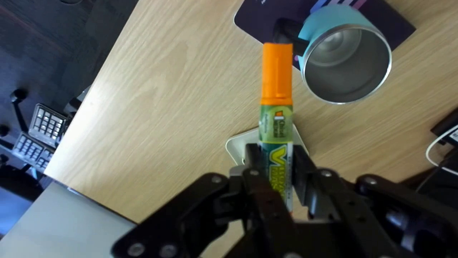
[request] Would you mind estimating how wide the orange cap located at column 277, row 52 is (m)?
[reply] 0.017
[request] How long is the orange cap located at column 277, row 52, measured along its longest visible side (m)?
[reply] 0.035
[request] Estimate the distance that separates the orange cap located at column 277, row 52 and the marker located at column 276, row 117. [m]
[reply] 0.037
